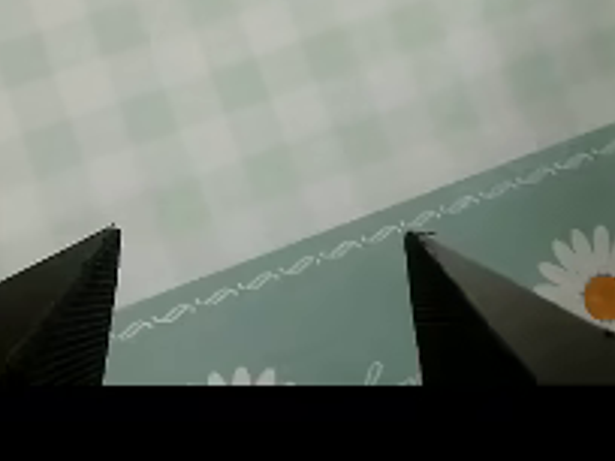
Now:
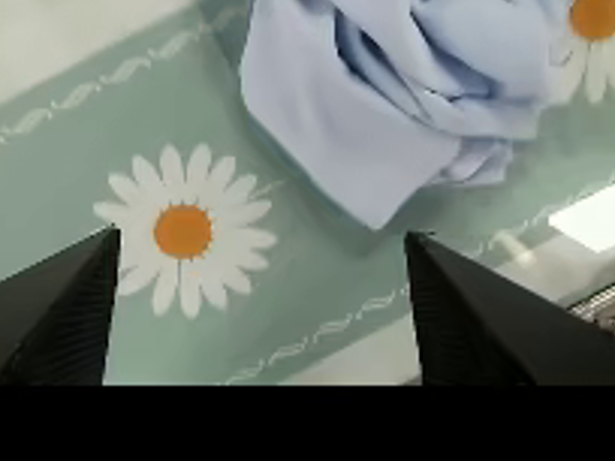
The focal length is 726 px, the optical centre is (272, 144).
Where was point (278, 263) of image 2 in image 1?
out of view
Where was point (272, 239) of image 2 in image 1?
out of view
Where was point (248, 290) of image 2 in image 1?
out of view
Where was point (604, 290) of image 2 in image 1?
out of view
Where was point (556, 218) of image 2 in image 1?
out of view
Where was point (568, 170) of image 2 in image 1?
out of view
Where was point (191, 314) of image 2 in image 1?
out of view
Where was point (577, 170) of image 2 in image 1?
out of view
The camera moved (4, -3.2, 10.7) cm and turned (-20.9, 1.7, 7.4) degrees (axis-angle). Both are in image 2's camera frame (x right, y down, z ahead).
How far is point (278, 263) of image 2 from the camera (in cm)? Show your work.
Match in image 1: out of view, so can't triangulate
Estimated depth: about 48.6 cm
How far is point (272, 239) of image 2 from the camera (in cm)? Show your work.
Match in image 1: out of view, so can't triangulate
Estimated depth: about 48.2 cm
